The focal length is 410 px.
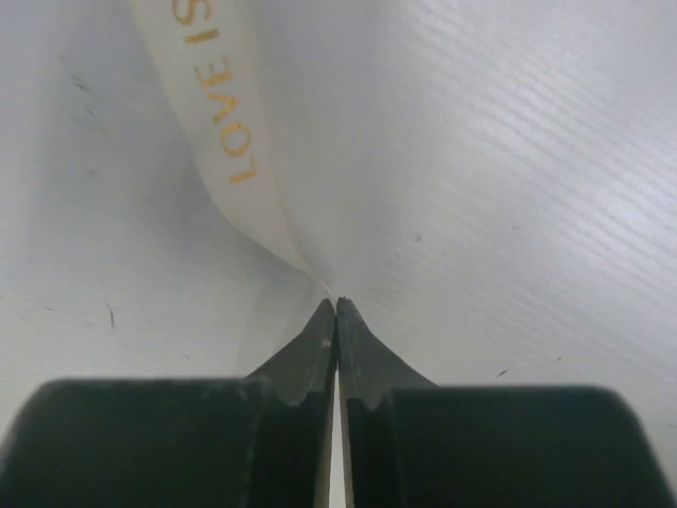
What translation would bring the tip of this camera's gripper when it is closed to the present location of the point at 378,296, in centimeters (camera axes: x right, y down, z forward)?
(1.7, -0.3, 1.6)

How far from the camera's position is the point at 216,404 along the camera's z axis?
0.032m

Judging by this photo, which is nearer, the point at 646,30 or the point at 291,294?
the point at 646,30

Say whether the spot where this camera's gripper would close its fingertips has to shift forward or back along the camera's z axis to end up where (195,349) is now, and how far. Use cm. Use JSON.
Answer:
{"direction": "forward", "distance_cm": 3.5}

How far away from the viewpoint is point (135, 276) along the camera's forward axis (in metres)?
0.163

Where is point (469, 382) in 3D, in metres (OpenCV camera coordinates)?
(0.060, 0.057, 0.192)

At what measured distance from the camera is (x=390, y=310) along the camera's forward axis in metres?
0.169

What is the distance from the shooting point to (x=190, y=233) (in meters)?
0.152

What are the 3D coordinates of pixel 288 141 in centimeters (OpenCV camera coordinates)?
(-1.7, -3.8, 13.2)

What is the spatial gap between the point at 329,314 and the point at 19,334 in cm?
15.3

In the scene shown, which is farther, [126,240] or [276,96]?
[126,240]

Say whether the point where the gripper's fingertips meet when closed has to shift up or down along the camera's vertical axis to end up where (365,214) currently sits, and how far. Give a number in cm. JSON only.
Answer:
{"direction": "up", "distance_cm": 3.4}

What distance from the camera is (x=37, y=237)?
0.155 m

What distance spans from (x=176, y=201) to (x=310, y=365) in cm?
8.9

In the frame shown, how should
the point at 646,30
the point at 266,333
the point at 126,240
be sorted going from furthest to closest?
the point at 266,333 → the point at 126,240 → the point at 646,30

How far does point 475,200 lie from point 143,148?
4.44 inches

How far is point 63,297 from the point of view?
17.1cm

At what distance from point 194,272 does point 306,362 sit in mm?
90

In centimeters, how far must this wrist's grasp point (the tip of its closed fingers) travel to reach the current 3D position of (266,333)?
4.4

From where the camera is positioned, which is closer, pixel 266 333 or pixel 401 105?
pixel 401 105

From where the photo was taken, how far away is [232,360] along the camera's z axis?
18.8cm

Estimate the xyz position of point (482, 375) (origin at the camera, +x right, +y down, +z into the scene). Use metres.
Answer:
(0.066, 0.053, 0.189)

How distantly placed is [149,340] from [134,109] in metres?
0.101

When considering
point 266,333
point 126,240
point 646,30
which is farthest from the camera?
point 266,333

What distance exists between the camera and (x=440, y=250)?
0.153m

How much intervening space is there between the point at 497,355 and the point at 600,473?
0.536ft

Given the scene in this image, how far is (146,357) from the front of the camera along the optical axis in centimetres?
18.9
